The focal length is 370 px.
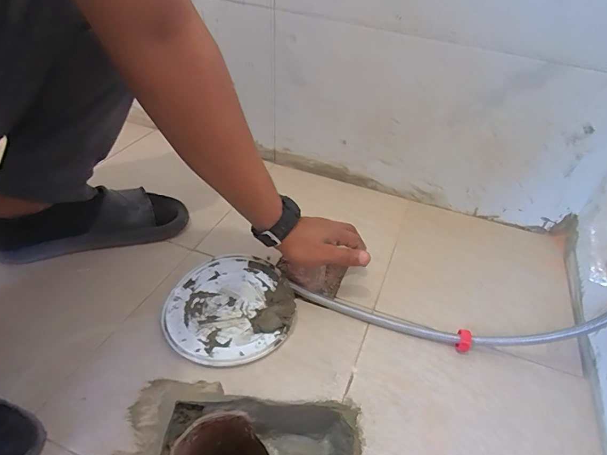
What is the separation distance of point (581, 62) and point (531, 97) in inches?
3.07

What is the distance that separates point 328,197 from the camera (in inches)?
29.01

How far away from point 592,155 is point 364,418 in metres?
0.542

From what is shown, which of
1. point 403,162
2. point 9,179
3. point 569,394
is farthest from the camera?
point 403,162

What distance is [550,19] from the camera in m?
0.602

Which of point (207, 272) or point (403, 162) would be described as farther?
point (403, 162)

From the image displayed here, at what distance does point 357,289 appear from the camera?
0.550m

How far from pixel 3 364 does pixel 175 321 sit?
7.57 inches

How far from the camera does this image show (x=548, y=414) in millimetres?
401

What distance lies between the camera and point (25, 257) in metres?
0.555

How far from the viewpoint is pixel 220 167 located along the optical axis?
0.424 metres

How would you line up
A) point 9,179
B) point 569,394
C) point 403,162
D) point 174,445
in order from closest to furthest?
point 174,445, point 569,394, point 9,179, point 403,162

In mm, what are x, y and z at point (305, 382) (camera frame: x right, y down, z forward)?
(2, 185, 427)

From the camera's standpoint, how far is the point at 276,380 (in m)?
0.429

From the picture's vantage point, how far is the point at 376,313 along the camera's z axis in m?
0.515

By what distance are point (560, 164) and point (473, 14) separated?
40.9 centimetres

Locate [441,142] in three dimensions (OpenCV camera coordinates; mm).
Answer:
(251, -153, 671)

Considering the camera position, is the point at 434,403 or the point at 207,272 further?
the point at 207,272

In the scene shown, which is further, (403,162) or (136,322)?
(403,162)

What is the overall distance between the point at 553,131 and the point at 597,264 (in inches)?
12.88

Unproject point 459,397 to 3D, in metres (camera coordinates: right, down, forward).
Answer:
(0.185, 0.202, 0.415)

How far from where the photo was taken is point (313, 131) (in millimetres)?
758

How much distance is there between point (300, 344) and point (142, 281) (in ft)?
0.846
